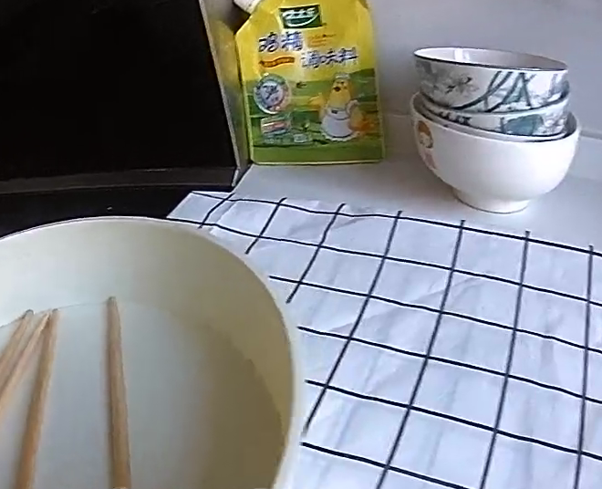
I'd like to know the distance between the point at (205, 436) and the point at (432, 459). (in inches) Leave out the unit.
4.3

What's the distance from my viewpoint to the point at (17, 110)? (in inches) Leave out the unit.
20.7

Compared with the point at (205, 436), is the point at (149, 184) farther from the camera?
yes

Which is the closer of the two, the point at (432, 459) or the point at (165, 87)?
point at (432, 459)

Which sits in front relative to the camera, the point at (514, 205) or the point at (161, 225)?
point at (161, 225)

